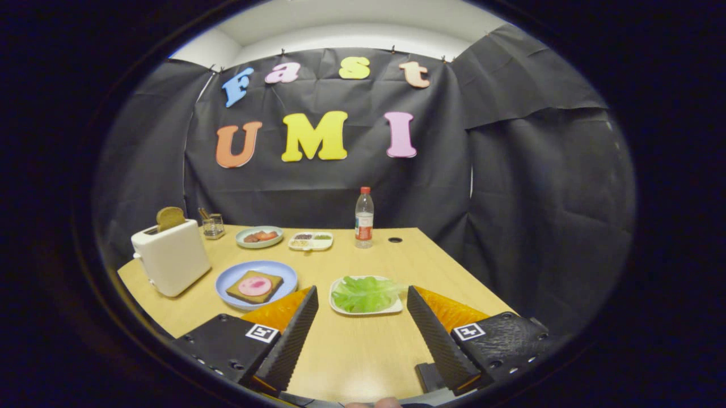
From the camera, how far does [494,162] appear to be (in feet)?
2.34

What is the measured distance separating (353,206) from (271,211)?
0.46m

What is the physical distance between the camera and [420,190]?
996 mm

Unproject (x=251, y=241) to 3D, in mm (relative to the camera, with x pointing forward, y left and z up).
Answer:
(581, 445, -147)

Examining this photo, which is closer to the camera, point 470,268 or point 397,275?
point 397,275

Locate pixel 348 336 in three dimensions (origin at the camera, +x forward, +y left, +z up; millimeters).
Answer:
(225, 32, -242)

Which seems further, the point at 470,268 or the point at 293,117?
the point at 470,268

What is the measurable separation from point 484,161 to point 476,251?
0.57 metres

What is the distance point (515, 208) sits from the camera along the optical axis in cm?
61.7

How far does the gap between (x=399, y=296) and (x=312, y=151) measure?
875 mm

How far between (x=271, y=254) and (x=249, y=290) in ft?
0.85

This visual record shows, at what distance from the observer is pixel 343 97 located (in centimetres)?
84.0

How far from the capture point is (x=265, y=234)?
658mm

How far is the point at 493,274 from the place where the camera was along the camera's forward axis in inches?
28.28

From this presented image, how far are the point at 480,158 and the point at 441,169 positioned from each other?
9.37 inches

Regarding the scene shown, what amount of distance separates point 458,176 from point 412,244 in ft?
1.86

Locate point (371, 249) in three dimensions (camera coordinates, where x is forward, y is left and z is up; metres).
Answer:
(0.631, -0.012, -0.166)

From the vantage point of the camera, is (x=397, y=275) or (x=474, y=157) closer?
(x=397, y=275)

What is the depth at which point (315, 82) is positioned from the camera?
792mm

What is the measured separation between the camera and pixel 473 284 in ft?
1.17

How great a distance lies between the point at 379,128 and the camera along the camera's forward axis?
0.90 metres
